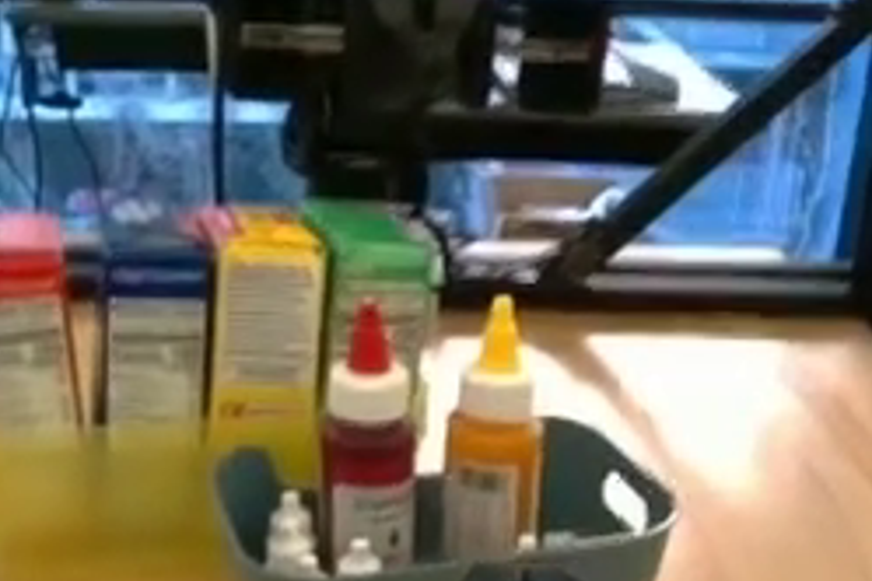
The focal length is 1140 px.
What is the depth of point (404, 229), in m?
0.444
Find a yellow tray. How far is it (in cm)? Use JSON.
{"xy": [78, 495], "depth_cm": 43.4}
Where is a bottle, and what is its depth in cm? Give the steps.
Location: (495, 446)
Edges: (450, 425), (537, 429)
Size in pixels = sqrt((537 - 450)^2 + (429 - 425)^2) = 87 px
Real size: about 3.0 cm
Distance = focal length * real size / size in pixels = 1140 * 3.0 / 87 = 39.3 cm
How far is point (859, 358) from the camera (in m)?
0.708
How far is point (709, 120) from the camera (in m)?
0.725
